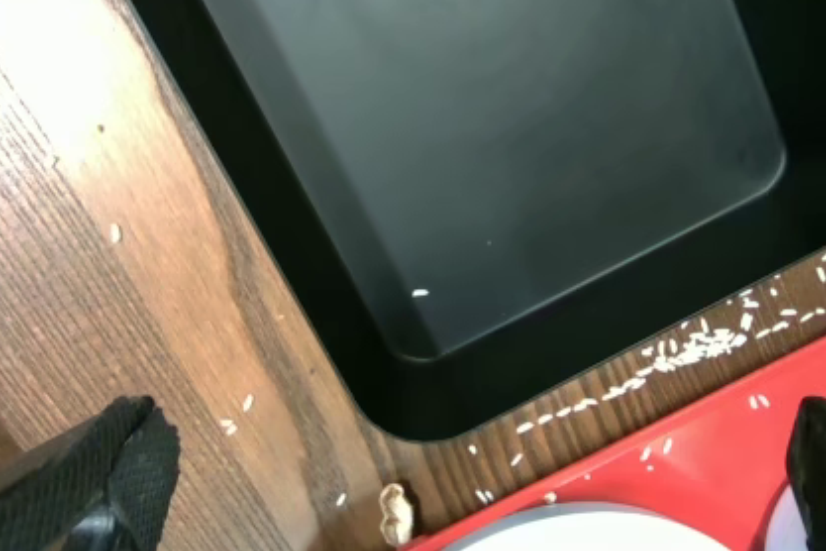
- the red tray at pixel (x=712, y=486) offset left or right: right by 95 millimeters
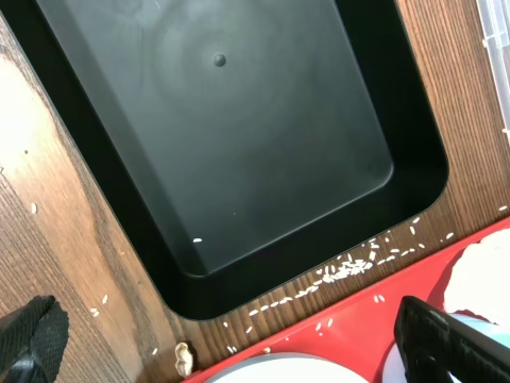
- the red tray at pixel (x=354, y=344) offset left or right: right by 95 millimeters
